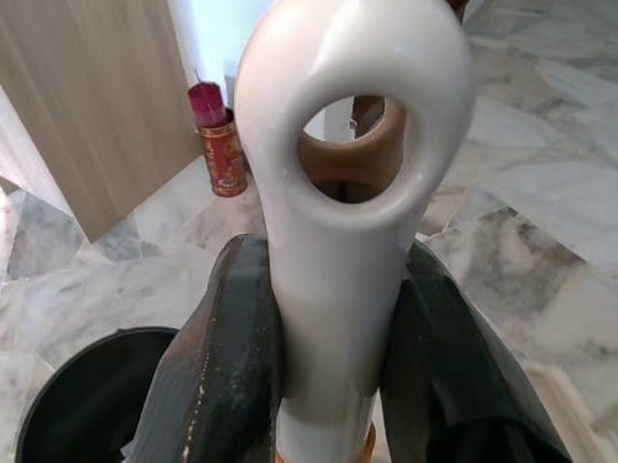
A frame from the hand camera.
Please report the distance between the lens and the surface at 354,397. No need to be exact.
8 cm from the camera.
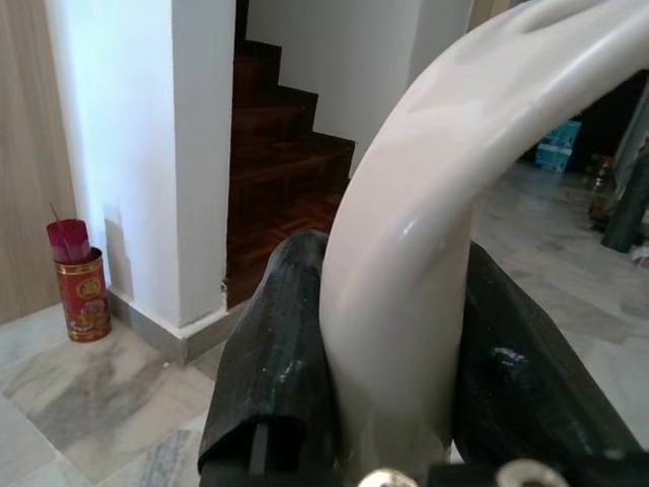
Please report the distance between the lens and the surface at 80,422. No need to be exact.
81 cm from the camera.
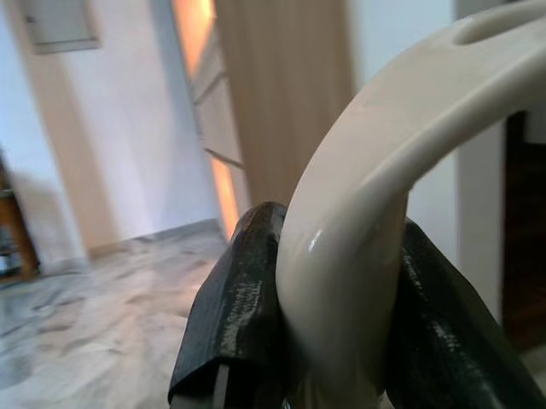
Please report the distance between the lens and the surface at 495,213. No need to be exact.
91 cm from the camera.
